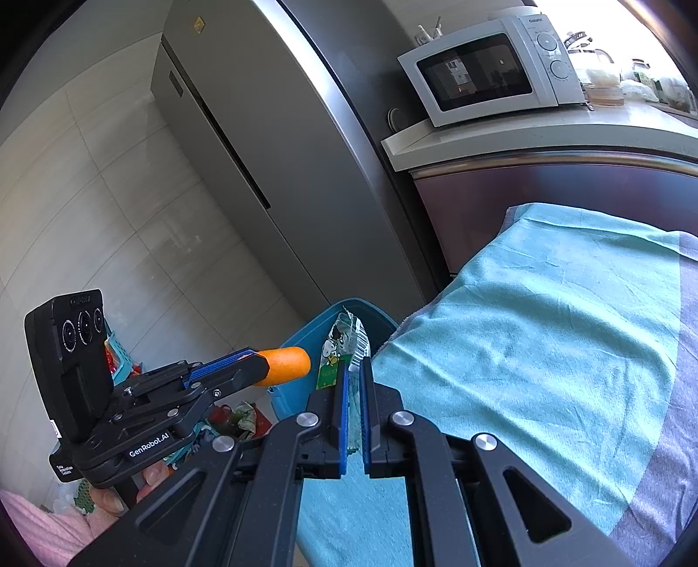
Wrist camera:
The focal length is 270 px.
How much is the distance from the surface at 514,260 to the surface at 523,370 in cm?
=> 13.0 cm
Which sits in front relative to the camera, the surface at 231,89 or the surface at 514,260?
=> the surface at 514,260
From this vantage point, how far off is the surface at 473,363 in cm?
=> 18.7 cm
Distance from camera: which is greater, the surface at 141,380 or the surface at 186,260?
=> the surface at 186,260
